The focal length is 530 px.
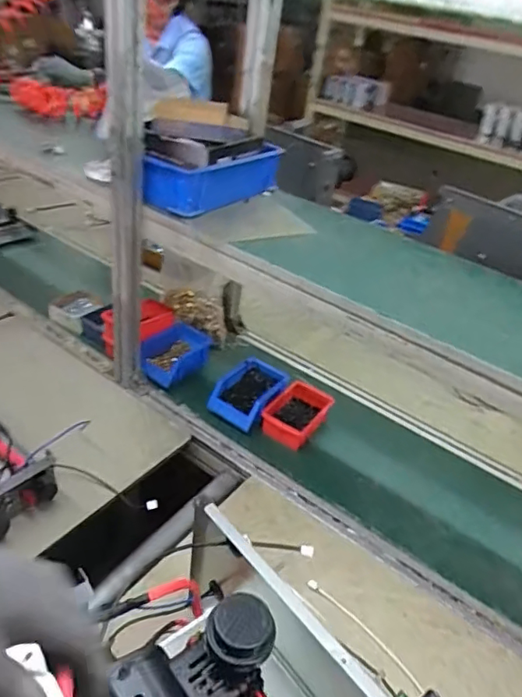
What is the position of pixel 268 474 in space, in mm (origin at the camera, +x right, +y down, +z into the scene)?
(14, 238, 1004)

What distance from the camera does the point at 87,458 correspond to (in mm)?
957

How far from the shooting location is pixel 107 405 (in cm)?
108.0

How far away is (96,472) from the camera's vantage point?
0.937 metres

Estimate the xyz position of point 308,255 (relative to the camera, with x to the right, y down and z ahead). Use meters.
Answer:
(0.085, -0.168, 0.957)

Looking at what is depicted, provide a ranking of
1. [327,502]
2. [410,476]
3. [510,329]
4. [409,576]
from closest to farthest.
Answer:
1. [510,329]
2. [409,576]
3. [327,502]
4. [410,476]

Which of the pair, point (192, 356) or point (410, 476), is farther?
point (192, 356)

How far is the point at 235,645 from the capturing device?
0.472 metres

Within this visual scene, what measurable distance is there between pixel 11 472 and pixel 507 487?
92.9cm

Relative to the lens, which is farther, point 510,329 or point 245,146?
point 245,146

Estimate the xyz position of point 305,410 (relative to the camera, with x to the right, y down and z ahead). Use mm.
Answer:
(95, 132, 1131)

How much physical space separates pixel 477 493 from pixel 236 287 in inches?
27.21

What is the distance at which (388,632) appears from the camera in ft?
2.558

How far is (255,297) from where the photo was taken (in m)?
1.468

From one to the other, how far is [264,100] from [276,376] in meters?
0.596

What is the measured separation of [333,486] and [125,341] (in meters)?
0.532

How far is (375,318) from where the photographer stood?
744 mm

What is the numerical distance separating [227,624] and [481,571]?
22.91 inches

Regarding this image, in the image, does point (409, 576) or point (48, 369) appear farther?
point (48, 369)

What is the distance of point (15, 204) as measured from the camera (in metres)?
1.617

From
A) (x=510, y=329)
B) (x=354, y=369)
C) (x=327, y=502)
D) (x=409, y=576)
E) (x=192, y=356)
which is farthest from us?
(x=354, y=369)

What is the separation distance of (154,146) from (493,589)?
924mm

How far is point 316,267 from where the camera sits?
949 millimetres
